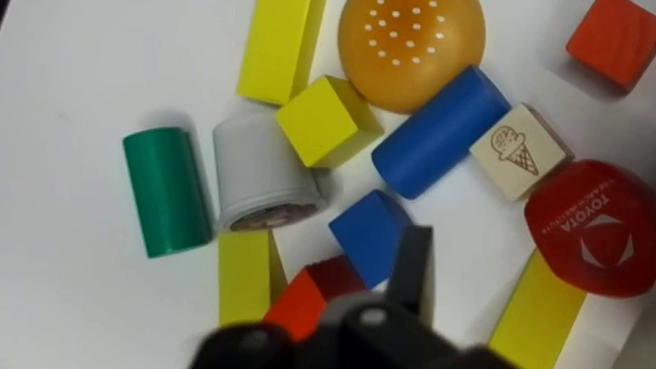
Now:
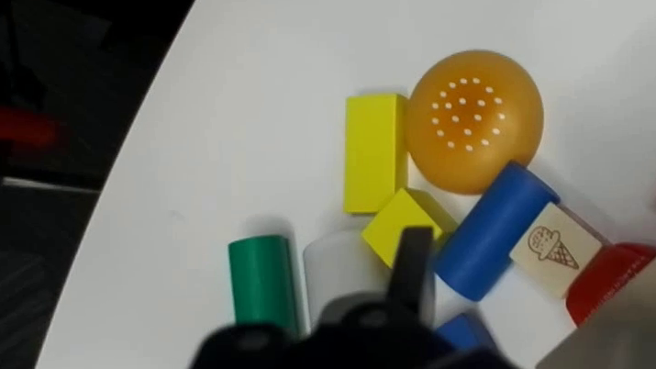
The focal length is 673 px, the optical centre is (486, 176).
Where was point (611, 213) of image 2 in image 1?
[510, 77]
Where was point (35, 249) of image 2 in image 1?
out of view
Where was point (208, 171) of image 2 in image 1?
[93, 66]
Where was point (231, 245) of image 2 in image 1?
[126, 139]
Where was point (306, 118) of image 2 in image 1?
[196, 2]
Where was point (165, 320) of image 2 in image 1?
[65, 227]
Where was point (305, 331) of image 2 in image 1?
[216, 224]
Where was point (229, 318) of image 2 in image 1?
[134, 218]
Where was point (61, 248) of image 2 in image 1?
out of view
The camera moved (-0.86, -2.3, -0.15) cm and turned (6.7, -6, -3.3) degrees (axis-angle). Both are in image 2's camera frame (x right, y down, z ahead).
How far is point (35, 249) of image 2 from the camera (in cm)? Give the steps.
Match in image 1: out of view, so can't triangulate
Estimated depth ≈ 150.3 cm
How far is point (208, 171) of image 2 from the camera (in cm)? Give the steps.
Match in image 1: (93, 66)
Lens distortion: small
With the camera's turn undone = (93, 66) rotated by (-6.7, 6, 3.3) degrees = (191, 130)
Shift in y = 130 − 171 = -41 px
Pixels from centre = 130 − 176 = -46 px
Depth = (focal length × move down − pixels from centre × move ahead) ÷ shift = (673 × (-2.3) − (-46) × (-0.15)) ÷ (-41) = (-1547.9 − 6.9) ÷ (-41) = -1554.8 ÷ (-41) = 37.9 cm
